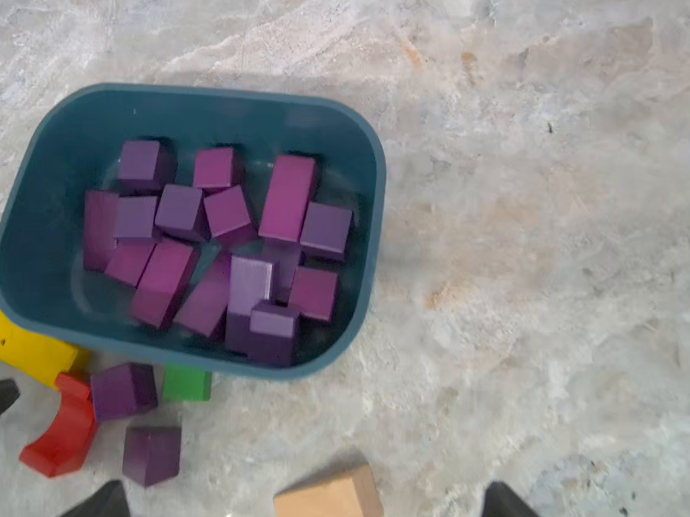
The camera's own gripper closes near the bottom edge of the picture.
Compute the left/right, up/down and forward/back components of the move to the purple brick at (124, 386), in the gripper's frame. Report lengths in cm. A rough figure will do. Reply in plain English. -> The TCP reaches the purple brick at (124, 386) after a tool-frame translation of 12 centimeters left, 9 centimeters down and 14 centimeters forward.
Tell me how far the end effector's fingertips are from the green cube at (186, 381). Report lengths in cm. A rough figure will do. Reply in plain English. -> The gap from the gripper tips to the green cube at (186, 381) is around 20 centimeters.
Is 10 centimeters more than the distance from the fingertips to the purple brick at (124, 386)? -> no
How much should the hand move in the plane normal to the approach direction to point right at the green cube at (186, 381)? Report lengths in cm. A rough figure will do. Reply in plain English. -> The in-plane displacement from the gripper axis to the green cube at (186, 381) amounts to 9 centimeters left and 10 centimeters down.
